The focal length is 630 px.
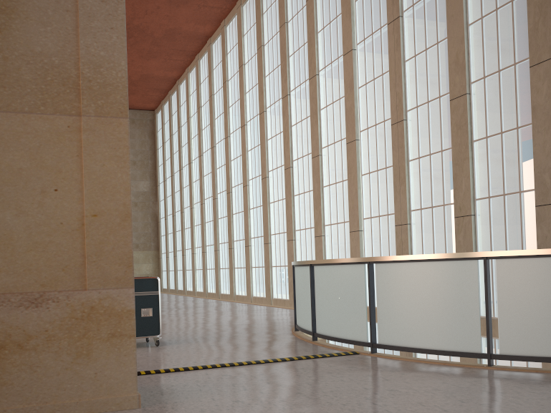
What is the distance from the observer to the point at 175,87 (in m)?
54.2

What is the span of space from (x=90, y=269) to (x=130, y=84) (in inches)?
1926

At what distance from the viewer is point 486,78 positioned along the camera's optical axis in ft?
58.5

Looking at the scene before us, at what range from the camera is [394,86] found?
72.3 feet

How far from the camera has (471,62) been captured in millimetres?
18458

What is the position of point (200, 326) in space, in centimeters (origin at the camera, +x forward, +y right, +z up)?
(1827, -219, -350)

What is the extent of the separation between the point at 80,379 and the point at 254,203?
28863 mm

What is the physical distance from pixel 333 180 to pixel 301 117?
452 cm

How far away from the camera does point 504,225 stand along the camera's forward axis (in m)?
16.9

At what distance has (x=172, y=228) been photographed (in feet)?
186

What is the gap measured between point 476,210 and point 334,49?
11.3 metres

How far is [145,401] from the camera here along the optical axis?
792 centimetres

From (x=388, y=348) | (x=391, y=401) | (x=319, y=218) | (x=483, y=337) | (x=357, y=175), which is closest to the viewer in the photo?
(x=391, y=401)

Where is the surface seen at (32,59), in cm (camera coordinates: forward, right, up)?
(758, -281, 169)

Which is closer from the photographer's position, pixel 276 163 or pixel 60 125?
pixel 60 125

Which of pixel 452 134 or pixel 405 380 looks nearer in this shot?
pixel 405 380

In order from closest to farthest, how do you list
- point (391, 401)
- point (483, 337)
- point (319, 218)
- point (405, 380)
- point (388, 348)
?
point (391, 401) < point (405, 380) < point (388, 348) < point (483, 337) < point (319, 218)

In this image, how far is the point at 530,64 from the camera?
16.1m

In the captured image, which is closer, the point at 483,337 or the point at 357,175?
the point at 483,337

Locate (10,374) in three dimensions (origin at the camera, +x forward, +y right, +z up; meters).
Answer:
(7.08, -2.99, -1.90)

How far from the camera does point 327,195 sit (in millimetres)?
27201

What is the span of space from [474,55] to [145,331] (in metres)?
12.0

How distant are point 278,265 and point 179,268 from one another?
23159 mm
